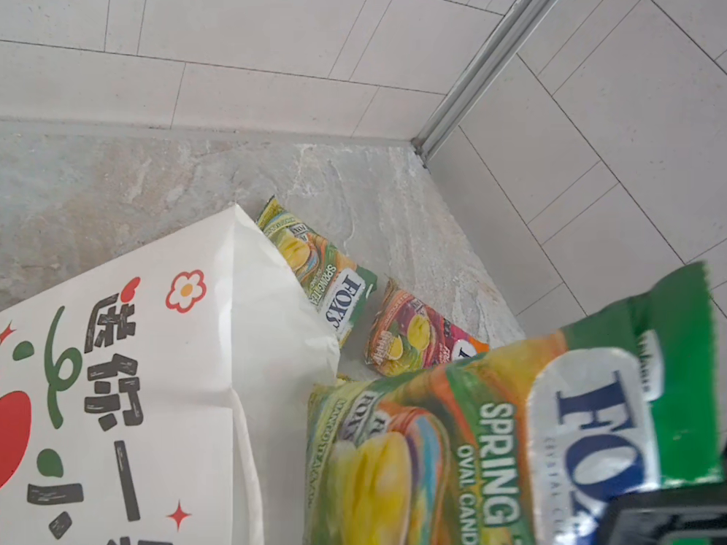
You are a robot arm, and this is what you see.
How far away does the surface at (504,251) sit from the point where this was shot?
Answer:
approximately 82.7 cm
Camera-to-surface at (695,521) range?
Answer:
approximately 15.3 cm
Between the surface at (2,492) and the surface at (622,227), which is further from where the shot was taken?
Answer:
the surface at (622,227)
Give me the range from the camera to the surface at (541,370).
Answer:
approximately 18.4 cm
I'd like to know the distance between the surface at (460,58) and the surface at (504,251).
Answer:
approximately 27.7 cm
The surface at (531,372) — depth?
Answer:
approximately 18.4 cm
